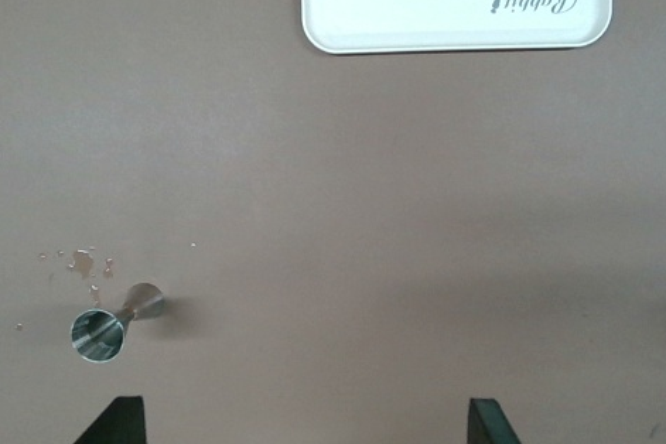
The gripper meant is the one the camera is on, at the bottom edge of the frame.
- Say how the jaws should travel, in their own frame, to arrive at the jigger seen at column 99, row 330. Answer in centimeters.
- left: 20.5 centimeters, down: 6.0 centimeters, forward: 31.6 centimeters
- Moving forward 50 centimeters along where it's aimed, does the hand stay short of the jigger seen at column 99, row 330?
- no
